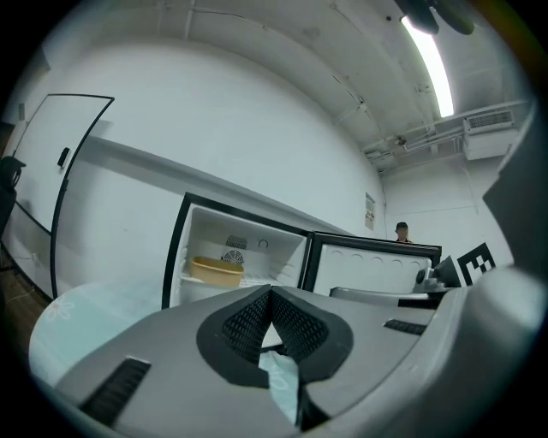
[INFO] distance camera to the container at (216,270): 12.9 inches.
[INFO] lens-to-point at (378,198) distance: 80.5 inches.
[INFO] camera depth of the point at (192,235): 17.8 inches.
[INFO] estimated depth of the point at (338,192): 54.0 inches.
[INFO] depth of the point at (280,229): 16.0 inches.
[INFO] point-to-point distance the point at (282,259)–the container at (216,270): 10.8 inches.
